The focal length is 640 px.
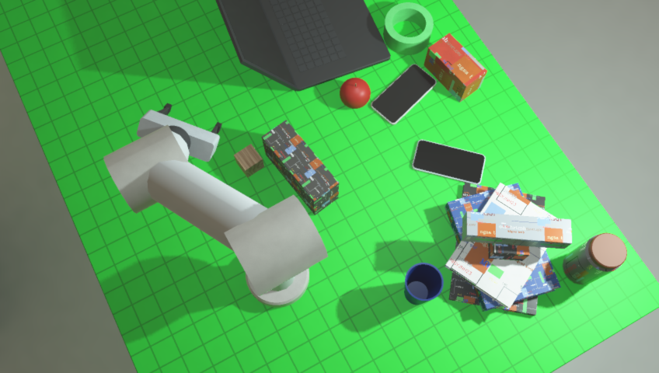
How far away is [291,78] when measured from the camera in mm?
1406

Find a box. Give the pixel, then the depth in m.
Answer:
(301, 167), 1.255 m

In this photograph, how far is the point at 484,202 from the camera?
4.193 feet

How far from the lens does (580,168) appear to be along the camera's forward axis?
212.3 centimetres

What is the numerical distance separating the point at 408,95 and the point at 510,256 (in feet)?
1.396

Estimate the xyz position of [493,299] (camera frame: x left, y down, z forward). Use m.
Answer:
(-0.311, 0.215, 1.211)

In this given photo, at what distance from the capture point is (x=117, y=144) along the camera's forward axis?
1374 millimetres

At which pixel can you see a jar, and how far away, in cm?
(594, 259), 113.9 cm

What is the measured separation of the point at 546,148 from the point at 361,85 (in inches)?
16.59

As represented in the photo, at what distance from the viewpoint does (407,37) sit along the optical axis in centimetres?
141.1

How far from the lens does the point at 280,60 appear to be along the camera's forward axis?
55.24 inches

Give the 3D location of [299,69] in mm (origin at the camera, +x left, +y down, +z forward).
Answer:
(67, -261, 1423)

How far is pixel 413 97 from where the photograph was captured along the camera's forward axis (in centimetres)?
140.4

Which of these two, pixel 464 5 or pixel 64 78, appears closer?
pixel 64 78

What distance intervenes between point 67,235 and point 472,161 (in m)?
1.351

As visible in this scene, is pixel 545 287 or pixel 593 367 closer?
pixel 545 287

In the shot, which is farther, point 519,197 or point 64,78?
point 64,78

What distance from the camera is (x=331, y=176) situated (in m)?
1.248

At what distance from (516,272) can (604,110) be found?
1222 mm
